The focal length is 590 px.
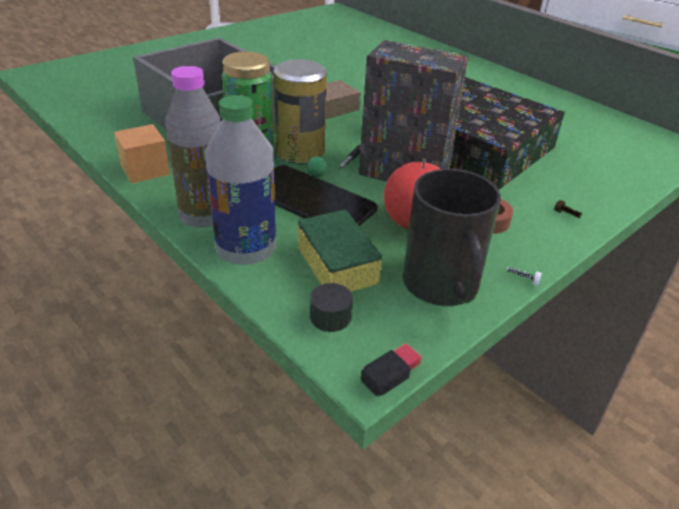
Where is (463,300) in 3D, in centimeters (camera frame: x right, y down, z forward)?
(11.5, 4.2, 54.7)

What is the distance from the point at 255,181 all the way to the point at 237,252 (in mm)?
86

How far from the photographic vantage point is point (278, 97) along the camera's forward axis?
29.07 inches

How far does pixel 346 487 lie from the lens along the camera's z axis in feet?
3.95

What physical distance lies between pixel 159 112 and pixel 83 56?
32.1cm

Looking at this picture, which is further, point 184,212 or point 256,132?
point 184,212

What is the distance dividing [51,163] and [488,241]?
194.5cm

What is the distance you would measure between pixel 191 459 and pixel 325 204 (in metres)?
0.77

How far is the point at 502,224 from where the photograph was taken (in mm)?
679

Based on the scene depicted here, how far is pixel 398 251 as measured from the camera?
65.3 cm

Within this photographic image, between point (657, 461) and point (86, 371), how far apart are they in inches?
50.43

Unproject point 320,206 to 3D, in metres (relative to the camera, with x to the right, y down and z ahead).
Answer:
(-0.023, -0.057, 0.699)

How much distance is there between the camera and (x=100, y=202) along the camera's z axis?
1.93 m

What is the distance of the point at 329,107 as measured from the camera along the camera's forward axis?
88.5cm

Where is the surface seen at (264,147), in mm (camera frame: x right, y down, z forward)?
(-71, -103, 565)

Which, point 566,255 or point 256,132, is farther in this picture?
point 566,255

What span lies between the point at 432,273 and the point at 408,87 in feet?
0.78

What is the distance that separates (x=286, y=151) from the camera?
777mm

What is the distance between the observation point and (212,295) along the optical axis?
61.9 centimetres

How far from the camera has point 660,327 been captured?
1.58 m
